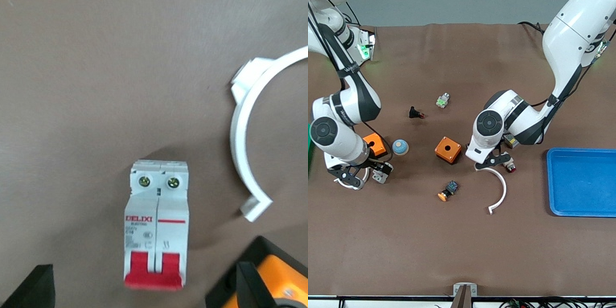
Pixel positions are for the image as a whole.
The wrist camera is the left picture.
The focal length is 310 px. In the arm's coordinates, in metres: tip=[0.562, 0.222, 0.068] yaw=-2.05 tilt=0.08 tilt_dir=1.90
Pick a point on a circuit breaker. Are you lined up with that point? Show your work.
Circuit breaker: pixel (157, 222)
Where the gripper would land: (147, 260)
Error right in the image ~ 0.006 m
Error up in the image ~ 0.021 m
Image right, in the arm's axes = (cos(yaw), sin(yaw)) = (cos(-2.05), sin(-2.05)) = (-0.461, -0.887)
Image up, in the arm's axes = (-sin(yaw), cos(yaw)) = (0.887, -0.461)
Move = error right * image right + error up * image up = 0.006 * (-0.461, -0.887) + 0.021 * (0.887, -0.461) = (0.016, -0.015) m
New position = tip + move = (0.562, 0.222) + (0.016, -0.015) = (0.578, 0.207) m
Distance to move = sqrt(0.016**2 + (-0.015)**2) = 0.022 m
Lined up (within 0.02 m)? 0.022 >= 0.02, so no
